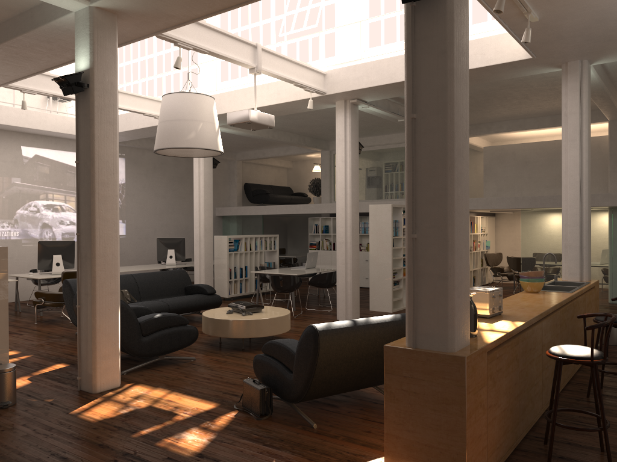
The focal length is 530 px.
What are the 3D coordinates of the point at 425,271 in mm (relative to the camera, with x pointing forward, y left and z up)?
(4194, -920, -314)

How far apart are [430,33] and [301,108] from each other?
8882mm

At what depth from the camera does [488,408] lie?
4409 mm

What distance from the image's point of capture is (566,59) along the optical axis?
30.2 ft

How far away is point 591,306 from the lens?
8804 millimetres

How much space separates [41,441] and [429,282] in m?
4.18

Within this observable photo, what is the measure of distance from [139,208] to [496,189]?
1225 centimetres

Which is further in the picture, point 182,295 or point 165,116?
point 182,295

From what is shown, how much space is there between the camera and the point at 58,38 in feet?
26.4

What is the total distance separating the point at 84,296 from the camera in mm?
6974

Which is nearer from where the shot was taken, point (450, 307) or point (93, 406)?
point (450, 307)

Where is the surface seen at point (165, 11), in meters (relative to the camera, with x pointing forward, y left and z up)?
(7.03, 1.88, 2.90)

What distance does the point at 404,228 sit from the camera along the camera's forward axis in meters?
14.6

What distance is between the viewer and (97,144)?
6.91 meters

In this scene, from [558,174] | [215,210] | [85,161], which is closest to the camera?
[85,161]

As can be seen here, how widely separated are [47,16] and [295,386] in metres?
6.08

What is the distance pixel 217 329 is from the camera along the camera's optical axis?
9.21 m

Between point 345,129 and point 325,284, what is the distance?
13.3ft

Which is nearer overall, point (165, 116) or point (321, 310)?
point (165, 116)

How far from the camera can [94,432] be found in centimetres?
558

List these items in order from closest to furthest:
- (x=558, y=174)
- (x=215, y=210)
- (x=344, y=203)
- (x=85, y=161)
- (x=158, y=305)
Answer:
(x=85, y=161) → (x=158, y=305) → (x=344, y=203) → (x=558, y=174) → (x=215, y=210)

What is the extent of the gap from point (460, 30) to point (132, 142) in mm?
16158

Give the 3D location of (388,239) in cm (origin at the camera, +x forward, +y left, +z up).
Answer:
(1330, -200, -20)
